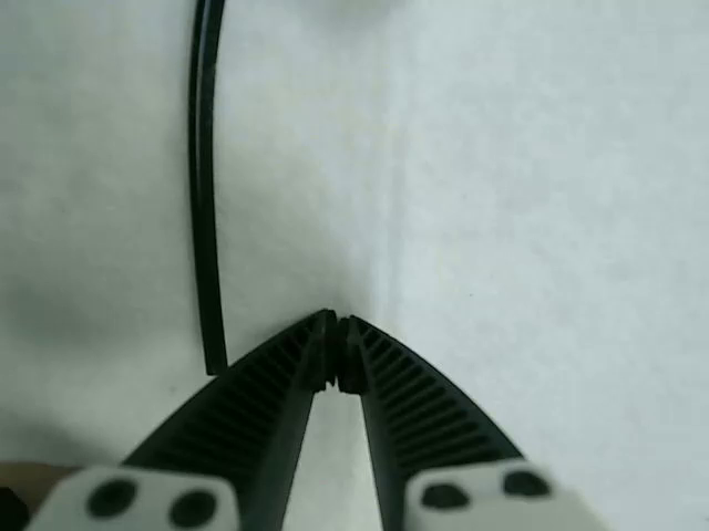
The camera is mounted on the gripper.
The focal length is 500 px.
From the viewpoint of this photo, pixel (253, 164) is 10.7 cm away.
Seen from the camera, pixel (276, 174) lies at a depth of 10.9 cm.
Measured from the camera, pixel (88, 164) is 10.4 cm away.
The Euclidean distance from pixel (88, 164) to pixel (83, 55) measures 2.1 cm.
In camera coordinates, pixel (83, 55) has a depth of 9.7 cm.
